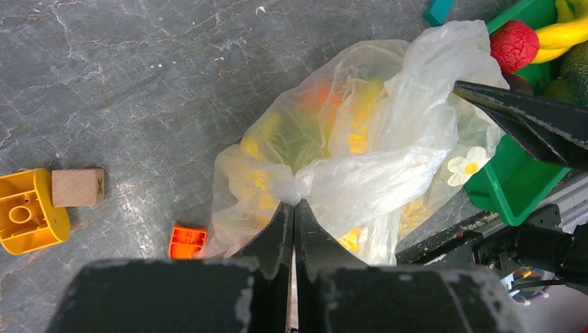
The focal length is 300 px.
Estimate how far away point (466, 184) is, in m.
0.431
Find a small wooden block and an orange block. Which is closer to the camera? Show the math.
Small wooden block: at (78, 187), depth ≈ 24.6 cm
Orange block: at (186, 243), depth ≈ 29.5 cm
Compare the depths: 24.6 < 29.5
Closer to the camera: small wooden block
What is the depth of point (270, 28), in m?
0.328
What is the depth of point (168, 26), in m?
0.292
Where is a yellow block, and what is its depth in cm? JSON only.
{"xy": [24, 218], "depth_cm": 22.7}
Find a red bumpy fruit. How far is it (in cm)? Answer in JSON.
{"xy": [514, 45], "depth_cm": 38.5}
